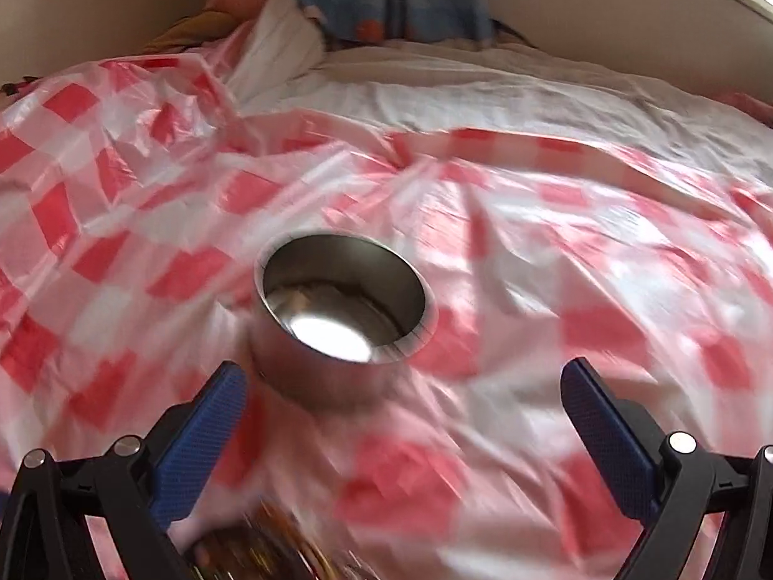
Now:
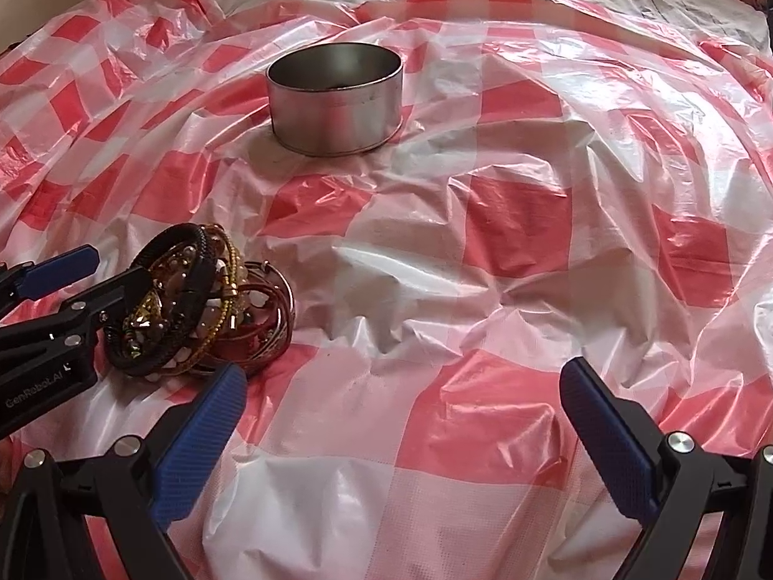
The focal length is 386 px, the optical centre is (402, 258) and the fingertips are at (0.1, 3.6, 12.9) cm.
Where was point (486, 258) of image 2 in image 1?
[576, 539]
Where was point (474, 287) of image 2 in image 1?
[564, 570]
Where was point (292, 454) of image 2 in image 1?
out of view
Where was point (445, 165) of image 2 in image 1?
[536, 434]
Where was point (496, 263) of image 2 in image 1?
[584, 541]
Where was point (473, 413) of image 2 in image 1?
out of view
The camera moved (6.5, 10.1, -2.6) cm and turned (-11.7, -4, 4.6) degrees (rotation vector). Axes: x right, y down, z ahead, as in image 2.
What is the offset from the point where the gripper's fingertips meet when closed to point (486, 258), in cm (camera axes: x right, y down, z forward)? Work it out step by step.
Match in image 1: (576, 539)
Lens distortion: too large to triangulate
Depth by eye: about 18.0 cm
Right of the camera = (x - centre x) * depth / focal length = (486 - 402) * 18.0 / 386 = 3.9 cm
Down from the camera = (y - centre y) * depth / focal length = (258 - 258) * 18.0 / 386 = 0.0 cm
From the fingertips = (right, down, depth) - fingertips = (3.9, 0.0, 18.0) - (0.1, 3.6, 12.9) = (3.8, -3.6, 5.1) cm
Between the fingers? no
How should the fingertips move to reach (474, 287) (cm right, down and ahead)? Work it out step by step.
Match in image 1: (564, 570)
Lens distortion: too large to triangulate
Depth by eye: about 17.3 cm
Right of the camera = (x - centre x) * depth / focal length = (474 - 402) * 17.3 / 386 = 3.2 cm
Down from the camera = (y - centre y) * depth / focal length = (287 - 258) * 17.3 / 386 = 1.3 cm
From the fingertips = (right, down, depth) - fingertips = (3.2, 1.3, 17.3) - (0.1, 3.6, 12.9) = (3.1, -2.3, 4.4) cm
Between the fingers? no
